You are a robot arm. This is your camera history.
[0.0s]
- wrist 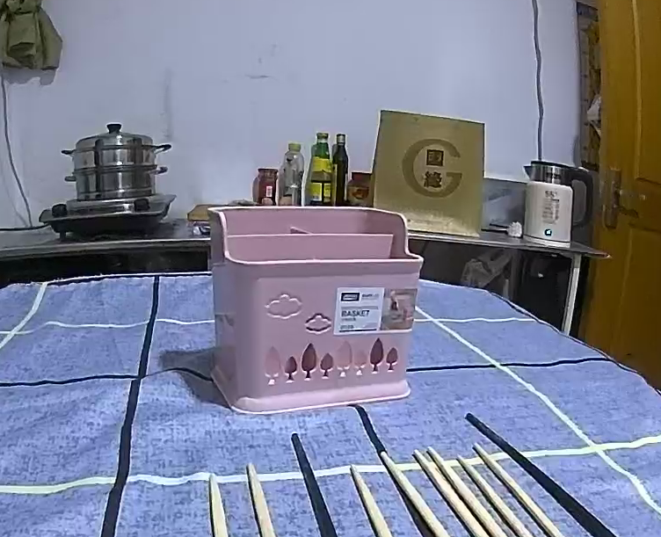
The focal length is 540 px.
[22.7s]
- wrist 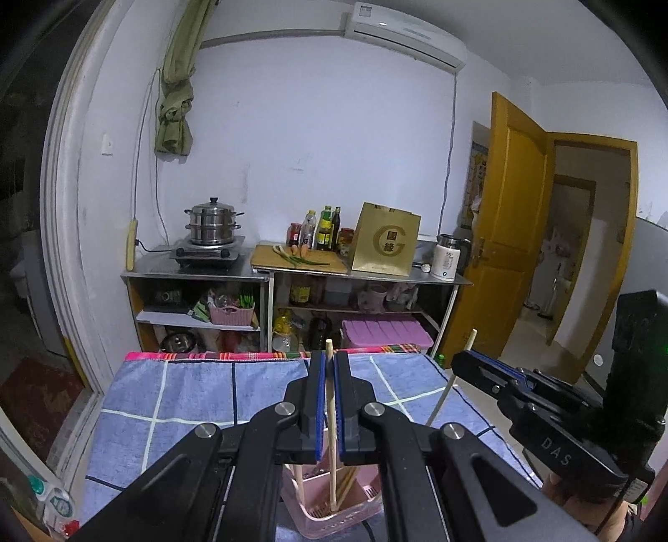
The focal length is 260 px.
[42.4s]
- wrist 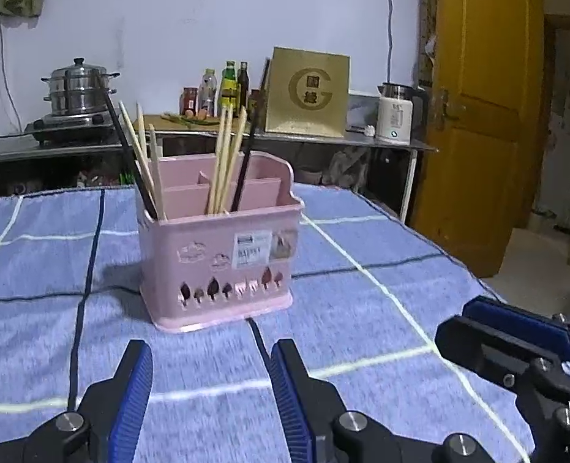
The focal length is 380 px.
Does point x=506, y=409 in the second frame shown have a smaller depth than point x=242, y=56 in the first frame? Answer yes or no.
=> yes
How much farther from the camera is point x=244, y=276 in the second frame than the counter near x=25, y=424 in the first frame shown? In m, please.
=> 0.73 metres
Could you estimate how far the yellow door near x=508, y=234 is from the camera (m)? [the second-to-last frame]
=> 1.36 metres
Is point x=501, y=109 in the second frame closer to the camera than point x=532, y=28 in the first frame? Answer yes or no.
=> yes
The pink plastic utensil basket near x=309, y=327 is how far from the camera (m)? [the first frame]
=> 0.38 metres
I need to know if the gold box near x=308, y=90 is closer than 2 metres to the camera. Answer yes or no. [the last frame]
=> yes
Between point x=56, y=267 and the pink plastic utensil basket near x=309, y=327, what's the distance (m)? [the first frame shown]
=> 1.27 metres
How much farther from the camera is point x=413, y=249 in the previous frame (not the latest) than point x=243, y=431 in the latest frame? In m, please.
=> 0.95 metres
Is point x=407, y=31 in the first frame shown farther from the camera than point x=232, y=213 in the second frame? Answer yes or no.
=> yes
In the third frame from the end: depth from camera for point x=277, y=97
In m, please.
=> 1.73 metres
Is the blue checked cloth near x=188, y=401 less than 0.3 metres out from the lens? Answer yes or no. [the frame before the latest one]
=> no
